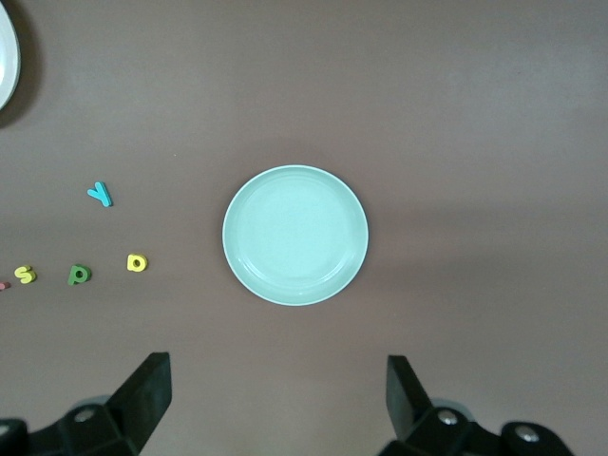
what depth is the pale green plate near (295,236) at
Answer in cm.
52.4
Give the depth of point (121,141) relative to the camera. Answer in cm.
49.2
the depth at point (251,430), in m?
0.601
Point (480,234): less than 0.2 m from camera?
no
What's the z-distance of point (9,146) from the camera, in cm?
49.1
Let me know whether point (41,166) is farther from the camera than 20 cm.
yes
